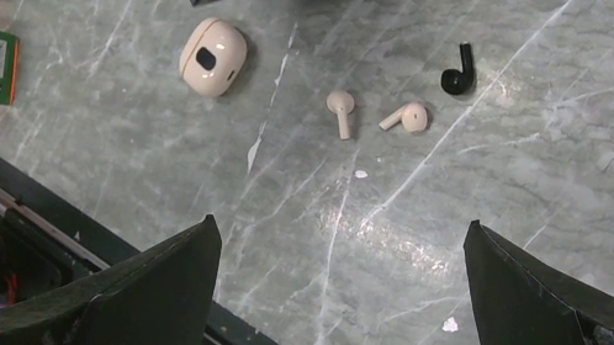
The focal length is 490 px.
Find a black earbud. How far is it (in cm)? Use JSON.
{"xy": [456, 81], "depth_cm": 27.6}
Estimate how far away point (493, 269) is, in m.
0.117
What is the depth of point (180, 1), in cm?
38.3
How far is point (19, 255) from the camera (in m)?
0.455
